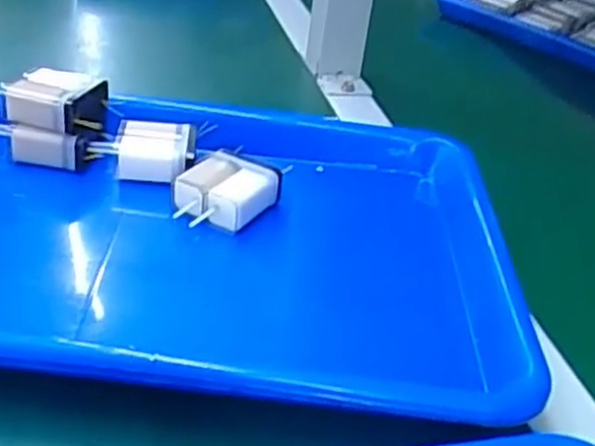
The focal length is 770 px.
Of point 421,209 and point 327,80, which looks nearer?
point 421,209

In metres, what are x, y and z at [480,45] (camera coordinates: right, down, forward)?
(0.197, -0.192, 0.839)

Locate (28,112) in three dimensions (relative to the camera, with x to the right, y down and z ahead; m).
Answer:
(-0.166, -0.068, 0.462)

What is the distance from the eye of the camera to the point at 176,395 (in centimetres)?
34.2

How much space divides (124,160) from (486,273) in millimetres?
264

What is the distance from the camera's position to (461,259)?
0.548 metres

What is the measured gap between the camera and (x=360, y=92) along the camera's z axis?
0.648 meters

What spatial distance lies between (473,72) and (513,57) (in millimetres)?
52

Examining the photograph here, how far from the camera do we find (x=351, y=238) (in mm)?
550

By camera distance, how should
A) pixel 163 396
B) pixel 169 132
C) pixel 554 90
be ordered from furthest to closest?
1. pixel 554 90
2. pixel 169 132
3. pixel 163 396

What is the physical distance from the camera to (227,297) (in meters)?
0.597

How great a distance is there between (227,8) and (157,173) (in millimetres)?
489

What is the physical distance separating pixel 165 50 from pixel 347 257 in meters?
0.504

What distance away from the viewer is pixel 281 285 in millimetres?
579

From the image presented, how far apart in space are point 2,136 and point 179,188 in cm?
13.0

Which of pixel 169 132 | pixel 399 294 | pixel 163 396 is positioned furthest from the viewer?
pixel 399 294

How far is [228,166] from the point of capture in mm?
453

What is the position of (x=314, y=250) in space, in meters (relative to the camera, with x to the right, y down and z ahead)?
(0.012, 0.020, 0.560)

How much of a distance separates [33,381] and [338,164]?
0.828 feet

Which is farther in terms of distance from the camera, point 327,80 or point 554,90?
point 554,90

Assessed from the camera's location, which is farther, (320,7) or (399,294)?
(320,7)

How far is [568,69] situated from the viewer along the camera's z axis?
0.770 m

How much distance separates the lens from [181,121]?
0.496 metres
